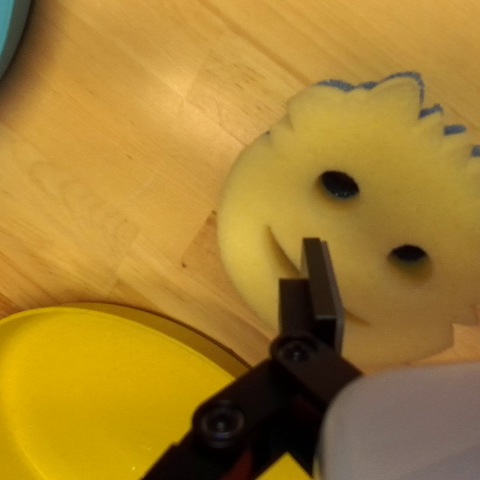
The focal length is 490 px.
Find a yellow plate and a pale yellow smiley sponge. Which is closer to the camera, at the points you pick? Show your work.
Yellow plate: pixel (90, 376), depth ≈ 30.2 cm
Pale yellow smiley sponge: pixel (363, 176), depth ≈ 15.8 cm
Depths: 15.8 < 30.2
Closer to the camera: pale yellow smiley sponge
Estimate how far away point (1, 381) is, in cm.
33.2
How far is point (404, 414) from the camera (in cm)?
7.0
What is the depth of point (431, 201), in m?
0.15
